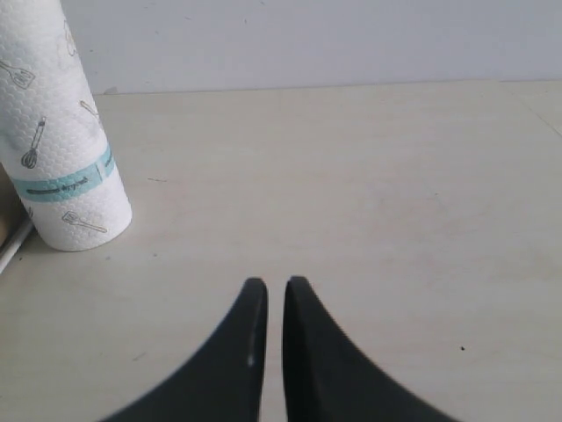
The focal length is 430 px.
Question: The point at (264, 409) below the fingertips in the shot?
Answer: yes

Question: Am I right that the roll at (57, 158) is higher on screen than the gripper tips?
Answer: yes

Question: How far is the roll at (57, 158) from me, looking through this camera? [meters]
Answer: 0.331 m

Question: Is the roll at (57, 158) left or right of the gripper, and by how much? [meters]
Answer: 0.166 m to the left

